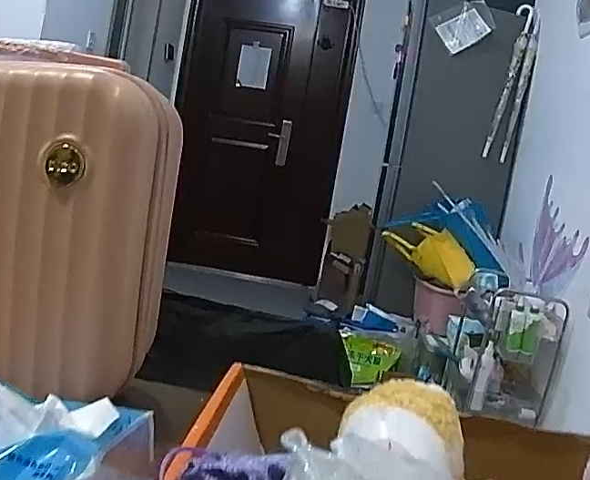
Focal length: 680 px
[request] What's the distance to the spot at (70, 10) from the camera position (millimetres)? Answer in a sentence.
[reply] The distance from the camera to the spot at (70, 10) is 2739 millimetres.
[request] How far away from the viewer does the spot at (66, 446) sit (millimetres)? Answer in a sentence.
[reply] Along the camera's viewing axis, the spot at (66, 446) is 297 millimetres out.
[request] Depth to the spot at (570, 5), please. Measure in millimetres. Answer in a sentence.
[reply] The spot at (570, 5) appears at a camera distance of 2381 millimetres.
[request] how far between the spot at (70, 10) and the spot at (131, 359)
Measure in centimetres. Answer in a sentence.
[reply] In the real scene, the spot at (70, 10) and the spot at (131, 359) are separated by 267.9 centimetres, point to point.
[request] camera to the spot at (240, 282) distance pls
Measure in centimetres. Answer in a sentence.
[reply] The spot at (240, 282) lies at roughly 469.5 centimetres from the camera.
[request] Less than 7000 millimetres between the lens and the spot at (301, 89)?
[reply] yes
